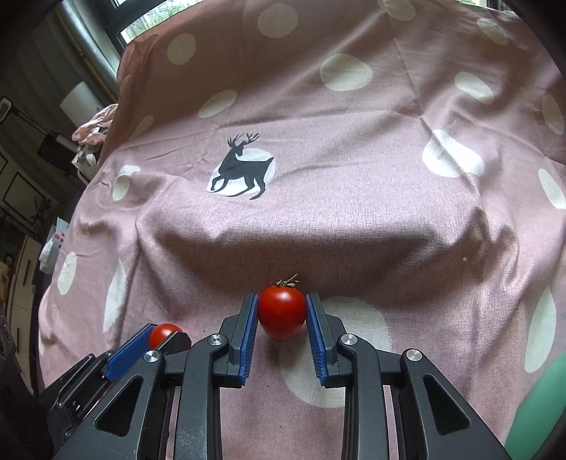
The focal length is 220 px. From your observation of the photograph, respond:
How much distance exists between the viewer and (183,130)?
26.9 cm

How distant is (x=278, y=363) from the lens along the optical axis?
0.391 feet

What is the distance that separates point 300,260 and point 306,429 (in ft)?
0.35

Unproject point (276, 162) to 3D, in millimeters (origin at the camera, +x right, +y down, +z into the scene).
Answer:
(-5, -74, 190)

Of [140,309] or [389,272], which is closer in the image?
[389,272]

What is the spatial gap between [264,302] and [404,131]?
19.8cm

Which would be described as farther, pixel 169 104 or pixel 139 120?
pixel 139 120

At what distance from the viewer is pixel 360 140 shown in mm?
175

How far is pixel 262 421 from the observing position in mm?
102

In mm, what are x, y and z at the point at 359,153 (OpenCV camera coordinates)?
(67, -77, 170)

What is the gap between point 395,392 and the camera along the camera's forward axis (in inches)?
2.42

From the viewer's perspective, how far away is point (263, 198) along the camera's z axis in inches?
6.39

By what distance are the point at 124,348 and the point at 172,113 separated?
38.2cm

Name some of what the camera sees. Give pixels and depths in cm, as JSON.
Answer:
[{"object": "stemmed tomato", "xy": [282, 311], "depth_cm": 10.8}, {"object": "pink cloth", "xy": [354, 198], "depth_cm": 13.5}]

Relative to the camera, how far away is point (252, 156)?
201 mm

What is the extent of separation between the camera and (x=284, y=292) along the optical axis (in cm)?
11.1

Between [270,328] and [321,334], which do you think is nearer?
[321,334]

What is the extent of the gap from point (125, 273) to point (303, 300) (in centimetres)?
13.8
